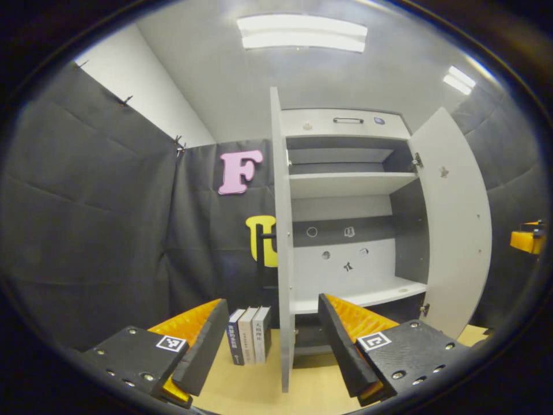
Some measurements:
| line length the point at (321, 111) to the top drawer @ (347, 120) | 8.6 centimeters |
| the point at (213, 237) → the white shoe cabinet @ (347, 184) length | 71.9 centimeters |
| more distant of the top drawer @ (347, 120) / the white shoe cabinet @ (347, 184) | the white shoe cabinet |
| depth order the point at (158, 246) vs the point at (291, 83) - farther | the point at (291, 83) |
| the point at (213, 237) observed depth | 92.5 centimeters |
